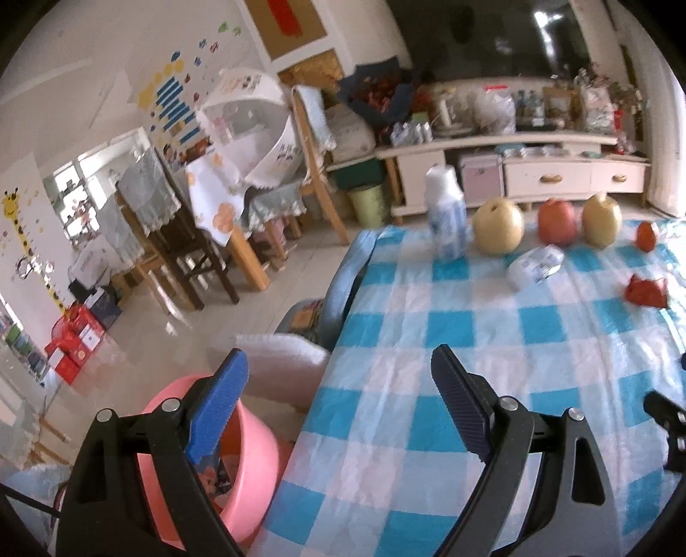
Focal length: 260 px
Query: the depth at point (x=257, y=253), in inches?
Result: I'd say 64.8 inches.
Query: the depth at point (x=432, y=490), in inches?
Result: I'd say 5.8 inches.
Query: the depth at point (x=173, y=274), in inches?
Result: I'd say 52.8 inches.
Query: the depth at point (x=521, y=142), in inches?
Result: I'd say 38.1 inches.
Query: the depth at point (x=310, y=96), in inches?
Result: I'd say 43.0 inches.
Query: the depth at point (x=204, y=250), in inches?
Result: I'd say 47.8 inches.
